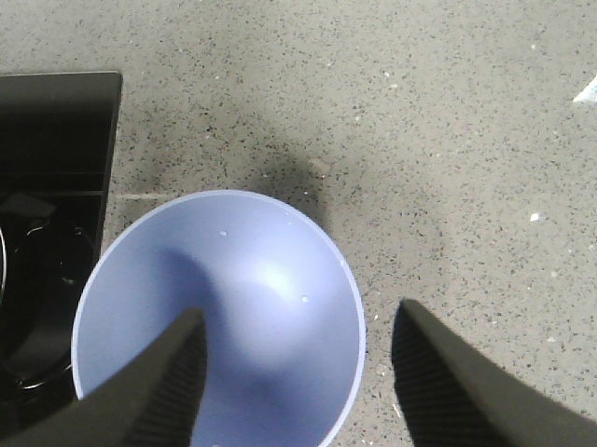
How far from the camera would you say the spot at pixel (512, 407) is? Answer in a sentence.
The camera is separated from the spot at pixel (512, 407) by 69 mm.
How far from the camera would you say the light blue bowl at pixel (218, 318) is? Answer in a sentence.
The camera is separated from the light blue bowl at pixel (218, 318) by 293 mm.
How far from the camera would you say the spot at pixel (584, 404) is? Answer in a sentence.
The camera is separated from the spot at pixel (584, 404) by 270 mm.
